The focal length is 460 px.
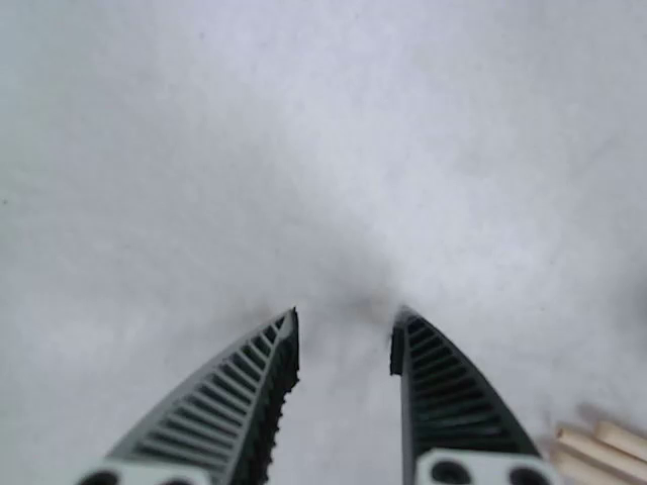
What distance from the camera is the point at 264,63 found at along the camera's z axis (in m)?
0.099

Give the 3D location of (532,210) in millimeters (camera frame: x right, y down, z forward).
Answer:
(51, -6, 106)

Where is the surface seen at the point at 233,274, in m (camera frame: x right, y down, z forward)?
(-0.019, 0.009, 0.109)

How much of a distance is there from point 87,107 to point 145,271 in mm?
39

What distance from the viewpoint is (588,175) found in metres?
0.105

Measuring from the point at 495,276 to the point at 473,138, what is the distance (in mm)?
33

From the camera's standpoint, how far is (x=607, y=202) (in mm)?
106

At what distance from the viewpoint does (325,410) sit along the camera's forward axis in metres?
0.117

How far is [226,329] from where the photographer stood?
112 millimetres

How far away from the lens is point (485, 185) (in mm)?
105

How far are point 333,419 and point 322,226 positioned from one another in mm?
50

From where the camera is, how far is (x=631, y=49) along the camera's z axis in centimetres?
9.9

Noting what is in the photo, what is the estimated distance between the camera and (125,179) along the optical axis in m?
0.105

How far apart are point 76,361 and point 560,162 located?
0.124m

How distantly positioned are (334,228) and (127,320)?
5.5 cm

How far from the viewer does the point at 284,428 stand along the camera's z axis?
4.65 inches

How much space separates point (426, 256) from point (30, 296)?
0.312 feet

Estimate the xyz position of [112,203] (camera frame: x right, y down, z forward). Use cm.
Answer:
(-4.6, -0.8, 10.6)
